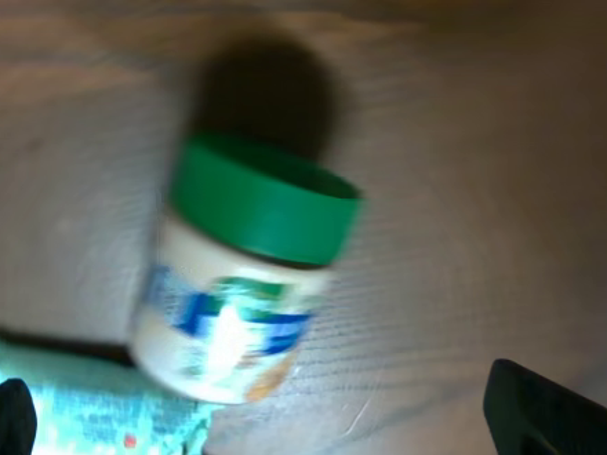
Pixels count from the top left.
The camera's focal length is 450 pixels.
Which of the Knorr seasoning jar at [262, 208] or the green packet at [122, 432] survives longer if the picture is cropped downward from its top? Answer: the green packet
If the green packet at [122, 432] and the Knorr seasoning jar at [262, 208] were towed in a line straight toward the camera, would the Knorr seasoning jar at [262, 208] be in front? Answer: yes
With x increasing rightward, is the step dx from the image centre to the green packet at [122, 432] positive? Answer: no
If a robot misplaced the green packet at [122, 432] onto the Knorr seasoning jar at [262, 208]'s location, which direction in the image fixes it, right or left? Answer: left
